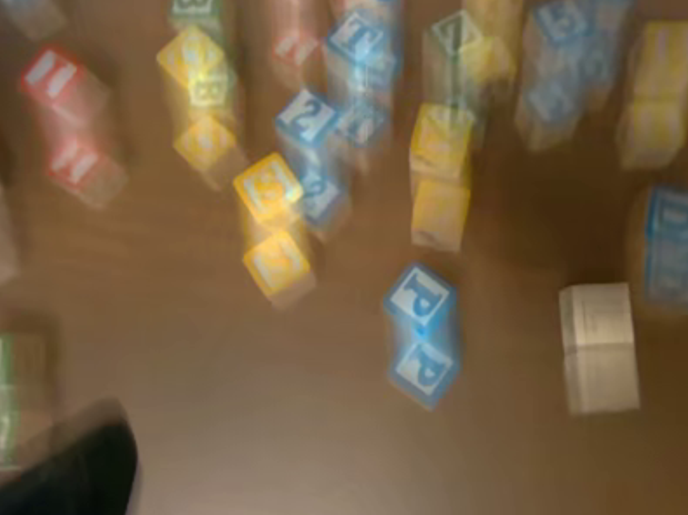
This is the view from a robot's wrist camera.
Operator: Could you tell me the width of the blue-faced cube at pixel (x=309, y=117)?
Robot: A grasp on the blue-faced cube at pixel (x=309, y=117) requires a jaw opening of about 3.7 centimeters.
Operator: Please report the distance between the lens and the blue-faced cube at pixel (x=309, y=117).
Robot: Measured from the camera, the blue-faced cube at pixel (x=309, y=117) is 36.3 centimeters away.
